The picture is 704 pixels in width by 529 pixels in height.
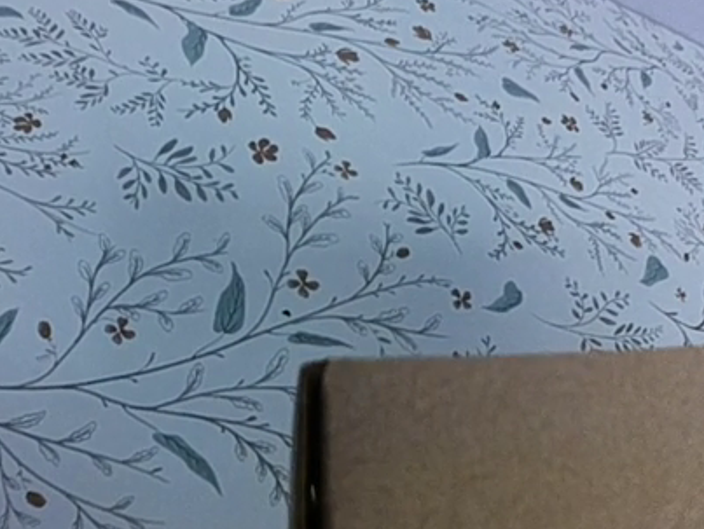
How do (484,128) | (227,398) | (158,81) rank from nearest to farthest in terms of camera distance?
(227,398) < (158,81) < (484,128)

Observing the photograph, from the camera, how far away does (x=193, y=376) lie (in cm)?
24.0

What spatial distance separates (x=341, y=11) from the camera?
15.46 inches

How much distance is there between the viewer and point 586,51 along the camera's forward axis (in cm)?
48.0

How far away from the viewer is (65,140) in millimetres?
274

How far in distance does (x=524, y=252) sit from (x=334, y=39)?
184 mm

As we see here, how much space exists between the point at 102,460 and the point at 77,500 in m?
0.019

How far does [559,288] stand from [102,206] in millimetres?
250

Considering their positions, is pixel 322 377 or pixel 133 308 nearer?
pixel 322 377

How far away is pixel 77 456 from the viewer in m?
0.208

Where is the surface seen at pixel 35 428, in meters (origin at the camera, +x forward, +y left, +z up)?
(0.207, 0.125, -0.066)

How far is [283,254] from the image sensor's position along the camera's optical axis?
28.3 cm

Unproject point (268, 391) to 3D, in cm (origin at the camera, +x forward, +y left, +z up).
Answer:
(24.8, 3.5, -5.4)

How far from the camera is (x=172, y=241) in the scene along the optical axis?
267 millimetres

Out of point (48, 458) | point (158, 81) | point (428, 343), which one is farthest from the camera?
point (158, 81)

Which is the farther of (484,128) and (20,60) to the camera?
(484,128)

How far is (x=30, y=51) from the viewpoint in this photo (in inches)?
11.59

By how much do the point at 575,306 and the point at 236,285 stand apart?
19.1 cm

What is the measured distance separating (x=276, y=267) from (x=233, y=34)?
0.166 metres

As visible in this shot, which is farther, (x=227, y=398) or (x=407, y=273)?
(x=407, y=273)

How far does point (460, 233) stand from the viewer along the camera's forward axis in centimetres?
32.5

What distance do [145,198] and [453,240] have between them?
0.162 metres

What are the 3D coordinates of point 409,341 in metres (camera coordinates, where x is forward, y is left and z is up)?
(0.281, -0.028, -0.037)
